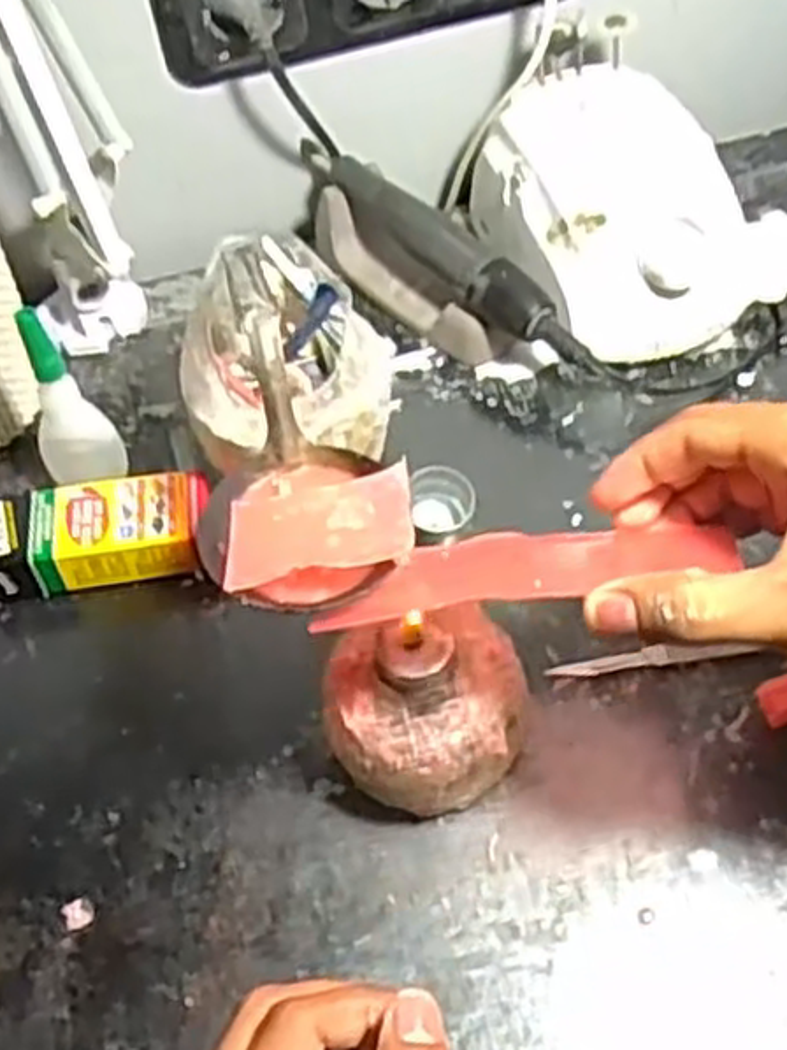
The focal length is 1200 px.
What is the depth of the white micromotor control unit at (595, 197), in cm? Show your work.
Edges: (514, 98), (732, 325)
Actual span parallel to the image plane ≈ 15.7 cm
Span in pixels = √((732 − 514)² + (325 − 98)²) = 315 px
Distance = focal length × actual span / span in pixels = 1200 × 15.7 / 315 = 59.8 cm
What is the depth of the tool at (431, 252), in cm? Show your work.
Edges: (299, 145), (595, 367)
Actual span parallel to the image plane ≈ 18.6 cm
Span in pixels = √((595 − 299)² + (367 − 145)²) = 370 px
Distance = focal length × actual span / span in pixels = 1200 × 18.6 / 370 = 60.3 cm
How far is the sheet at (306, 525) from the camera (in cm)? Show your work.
Edges: (223, 559), (414, 526)
Actual span parallel to the image plane ≈ 6.6 cm
Span in pixels = √((414 − 223)² + (559 − 526)²) = 194 px
Distance = focal length × actual span / span in pixels = 1200 × 6.6 / 194 = 40.8 cm
